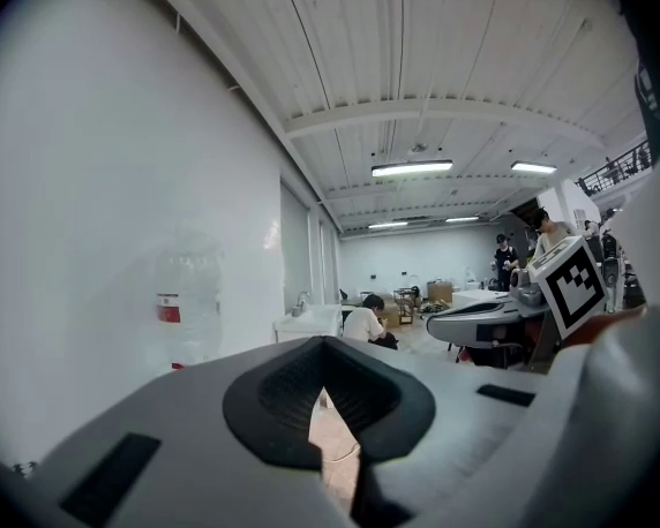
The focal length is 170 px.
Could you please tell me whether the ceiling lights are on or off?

They are on.

Is pixel <327, 105> farther from the camera than the point seen at <185, 304>, or is it the other way around?

Pixel <327, 105>

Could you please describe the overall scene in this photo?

The view looks past a grey gripper with black fingertips into a large white room with a ribbed ceiling. Several people are in the background, along with boxes, equipment and a white sink by the left wall. A black-and-white square marker is visible on the right.

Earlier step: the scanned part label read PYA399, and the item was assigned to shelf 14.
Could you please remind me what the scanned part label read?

The scanned part label read PYA399.

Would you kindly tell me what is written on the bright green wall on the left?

The wall on the left is actually white, not bright green, and I can't see any writing on its surface.

